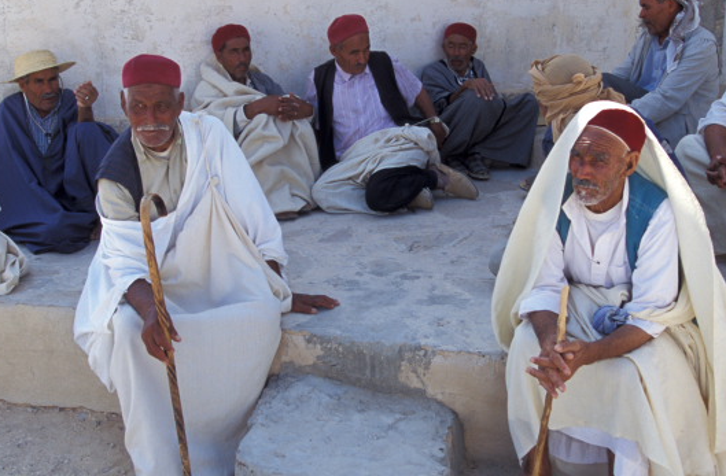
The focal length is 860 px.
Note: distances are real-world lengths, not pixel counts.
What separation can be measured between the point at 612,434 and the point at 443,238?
192 cm

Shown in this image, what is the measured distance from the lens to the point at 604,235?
105 inches

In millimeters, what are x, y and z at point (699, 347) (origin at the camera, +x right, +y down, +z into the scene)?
(997, 325, 2595)

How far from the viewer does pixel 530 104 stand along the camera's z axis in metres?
5.69

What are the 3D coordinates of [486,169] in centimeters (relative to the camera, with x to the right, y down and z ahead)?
(81, -45, 568)

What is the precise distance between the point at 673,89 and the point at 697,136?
0.74 m

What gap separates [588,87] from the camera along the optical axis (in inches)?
162

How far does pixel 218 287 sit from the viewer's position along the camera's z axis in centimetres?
319

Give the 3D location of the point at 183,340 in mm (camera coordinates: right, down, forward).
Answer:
(-615, 352, 2929)

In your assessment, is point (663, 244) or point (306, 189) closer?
point (663, 244)

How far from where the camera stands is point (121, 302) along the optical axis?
9.55 feet

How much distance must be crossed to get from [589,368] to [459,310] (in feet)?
2.90

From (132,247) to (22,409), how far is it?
1.15 m

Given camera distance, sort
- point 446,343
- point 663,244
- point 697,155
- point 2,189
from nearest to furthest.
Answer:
point 663,244 → point 446,343 → point 697,155 → point 2,189

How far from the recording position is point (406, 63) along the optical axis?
5859 mm

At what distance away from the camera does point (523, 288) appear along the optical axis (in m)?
2.79

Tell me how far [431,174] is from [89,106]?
2.00 metres

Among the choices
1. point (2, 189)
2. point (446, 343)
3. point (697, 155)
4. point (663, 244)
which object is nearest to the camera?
point (663, 244)

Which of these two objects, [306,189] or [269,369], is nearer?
[269,369]

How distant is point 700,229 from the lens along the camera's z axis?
2.52m

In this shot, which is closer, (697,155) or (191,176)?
(191,176)

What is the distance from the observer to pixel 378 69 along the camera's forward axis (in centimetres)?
540

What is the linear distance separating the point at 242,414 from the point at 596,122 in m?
1.60
